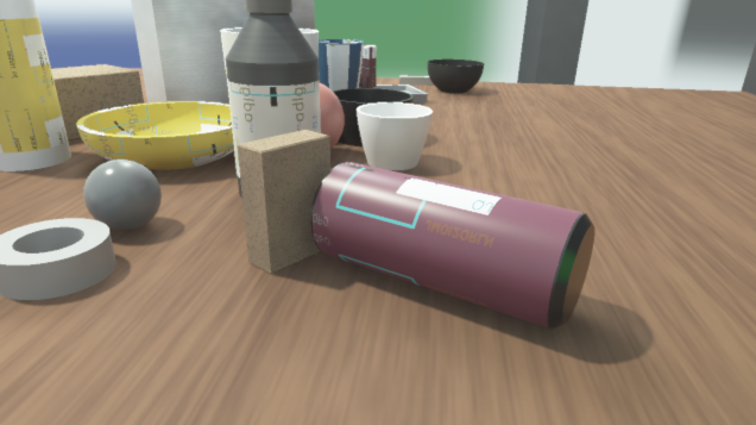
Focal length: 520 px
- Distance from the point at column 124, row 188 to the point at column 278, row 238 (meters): 0.102m
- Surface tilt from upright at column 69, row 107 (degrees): 0°
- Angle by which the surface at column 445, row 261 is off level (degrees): 86°
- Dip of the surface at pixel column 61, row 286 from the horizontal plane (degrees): 90°
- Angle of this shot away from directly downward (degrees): 68°
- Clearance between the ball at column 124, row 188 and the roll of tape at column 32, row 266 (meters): 0.011m
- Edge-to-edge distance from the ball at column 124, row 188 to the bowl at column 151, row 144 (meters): 0.066m
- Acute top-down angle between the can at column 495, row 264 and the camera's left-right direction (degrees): 33°
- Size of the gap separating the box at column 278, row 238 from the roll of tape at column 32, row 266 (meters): 0.070m
